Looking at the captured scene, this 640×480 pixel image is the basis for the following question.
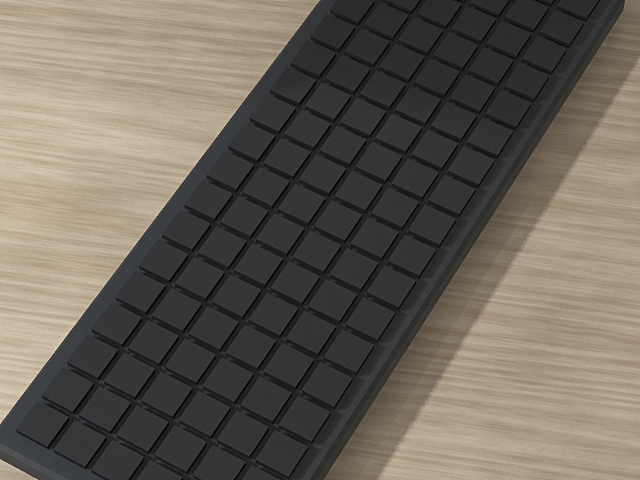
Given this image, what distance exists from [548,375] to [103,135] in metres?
0.243

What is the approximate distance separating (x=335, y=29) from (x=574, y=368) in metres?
0.208

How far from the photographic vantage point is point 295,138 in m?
0.897

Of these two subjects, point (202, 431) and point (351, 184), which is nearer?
point (202, 431)

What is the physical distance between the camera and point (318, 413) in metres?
0.816

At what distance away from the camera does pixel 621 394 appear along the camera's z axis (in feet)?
2.753

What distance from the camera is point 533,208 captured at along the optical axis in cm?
89.4

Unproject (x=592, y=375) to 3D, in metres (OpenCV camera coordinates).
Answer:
(0.119, 0.059, 0.845)

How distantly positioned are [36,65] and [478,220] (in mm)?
235

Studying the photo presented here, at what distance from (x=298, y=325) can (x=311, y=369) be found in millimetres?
21

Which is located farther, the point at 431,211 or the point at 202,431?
the point at 431,211

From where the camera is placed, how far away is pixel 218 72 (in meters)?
0.941

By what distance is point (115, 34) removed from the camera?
0.955 meters

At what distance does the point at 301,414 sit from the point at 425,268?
0.093 metres

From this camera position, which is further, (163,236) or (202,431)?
(163,236)

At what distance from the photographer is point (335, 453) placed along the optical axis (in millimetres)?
815

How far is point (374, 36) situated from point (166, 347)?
0.645 ft

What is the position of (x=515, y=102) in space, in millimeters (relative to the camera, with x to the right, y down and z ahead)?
(92, -65, 907)

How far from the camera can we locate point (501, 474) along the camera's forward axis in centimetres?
81.8

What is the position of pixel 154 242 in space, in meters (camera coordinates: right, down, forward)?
(-0.075, 0.001, 0.869)

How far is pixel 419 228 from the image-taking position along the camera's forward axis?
86.8cm
